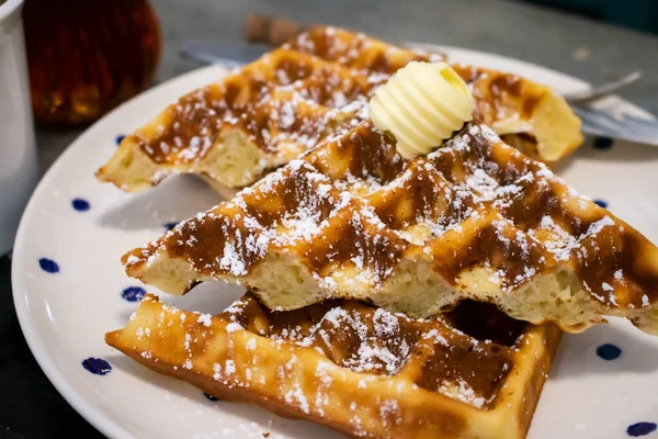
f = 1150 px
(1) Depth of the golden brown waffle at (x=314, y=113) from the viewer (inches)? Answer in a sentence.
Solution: Looking through the camera, the golden brown waffle at (x=314, y=113) is about 13.4 inches away.
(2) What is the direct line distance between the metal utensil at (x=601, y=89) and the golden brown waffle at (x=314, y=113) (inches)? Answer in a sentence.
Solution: In the real scene, the metal utensil at (x=601, y=89) and the golden brown waffle at (x=314, y=113) are separated by 4.2 inches, point to point.
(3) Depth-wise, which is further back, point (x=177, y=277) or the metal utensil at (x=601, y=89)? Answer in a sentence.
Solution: Ranking point (x=177, y=277) and the metal utensil at (x=601, y=89) by depth, the farther comes out as the metal utensil at (x=601, y=89).
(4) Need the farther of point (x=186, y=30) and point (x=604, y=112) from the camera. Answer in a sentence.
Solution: Of the two, point (x=186, y=30) and point (x=604, y=112), the farther is point (x=186, y=30).
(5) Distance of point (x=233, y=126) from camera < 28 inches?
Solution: Yes.
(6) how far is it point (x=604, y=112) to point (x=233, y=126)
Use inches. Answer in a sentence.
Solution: The vector from point (x=604, y=112) to point (x=233, y=126) has a length of 5.0 inches.
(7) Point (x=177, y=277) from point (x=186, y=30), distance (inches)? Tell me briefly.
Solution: Straight-line distance, point (x=177, y=277) to point (x=186, y=30): 8.7 inches.
